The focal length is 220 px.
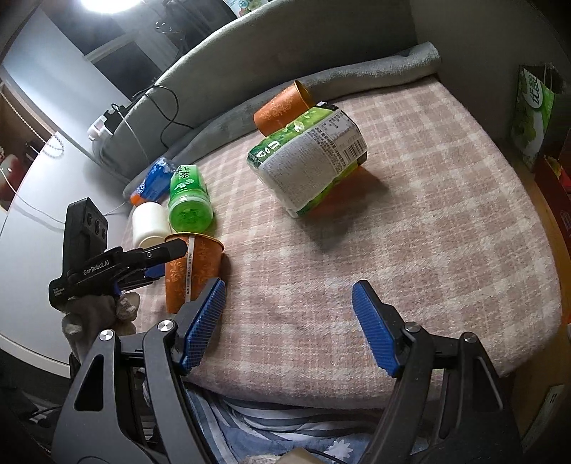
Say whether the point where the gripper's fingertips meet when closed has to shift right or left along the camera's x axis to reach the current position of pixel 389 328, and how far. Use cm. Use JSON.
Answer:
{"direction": "right", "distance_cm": 3.8}

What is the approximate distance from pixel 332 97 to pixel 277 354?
1.207 feet

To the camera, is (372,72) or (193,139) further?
(193,139)

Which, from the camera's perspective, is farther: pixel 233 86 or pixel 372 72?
pixel 233 86

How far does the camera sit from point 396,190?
19.8 centimetres

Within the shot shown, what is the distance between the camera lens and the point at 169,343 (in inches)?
2.51

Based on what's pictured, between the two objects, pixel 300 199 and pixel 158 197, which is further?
pixel 158 197

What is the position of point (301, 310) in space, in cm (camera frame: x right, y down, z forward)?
(1.3, 7.6, 18.8)

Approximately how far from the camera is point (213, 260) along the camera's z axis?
0.230 metres

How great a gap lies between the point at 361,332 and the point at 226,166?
338 millimetres

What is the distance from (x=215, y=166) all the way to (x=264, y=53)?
0.231 m

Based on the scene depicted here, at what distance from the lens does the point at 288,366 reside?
0.546ft

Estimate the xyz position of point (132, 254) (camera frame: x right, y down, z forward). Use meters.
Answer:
(-0.134, 0.025, 0.156)

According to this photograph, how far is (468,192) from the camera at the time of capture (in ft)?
0.504

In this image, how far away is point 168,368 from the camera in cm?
5.0

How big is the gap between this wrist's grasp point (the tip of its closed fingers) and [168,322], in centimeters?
7.4

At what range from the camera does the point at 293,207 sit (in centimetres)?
19.2

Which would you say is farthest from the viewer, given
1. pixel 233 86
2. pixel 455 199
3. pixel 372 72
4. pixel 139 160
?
pixel 139 160

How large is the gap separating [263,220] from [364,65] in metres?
0.283

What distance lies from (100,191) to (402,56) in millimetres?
851

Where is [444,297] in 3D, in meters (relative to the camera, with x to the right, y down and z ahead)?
(0.123, 0.056, 0.133)

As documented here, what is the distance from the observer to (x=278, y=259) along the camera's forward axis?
22.6cm

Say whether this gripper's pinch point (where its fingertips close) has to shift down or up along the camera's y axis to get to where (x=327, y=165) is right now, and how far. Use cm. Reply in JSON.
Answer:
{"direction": "up", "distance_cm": 8.9}

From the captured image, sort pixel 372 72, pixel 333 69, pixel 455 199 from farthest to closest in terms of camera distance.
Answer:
pixel 333 69 > pixel 372 72 > pixel 455 199

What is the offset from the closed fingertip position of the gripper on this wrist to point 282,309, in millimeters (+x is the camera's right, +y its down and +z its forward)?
(-5, 42, 67)

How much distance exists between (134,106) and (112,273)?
44.0 centimetres

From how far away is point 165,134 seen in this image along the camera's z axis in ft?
1.439
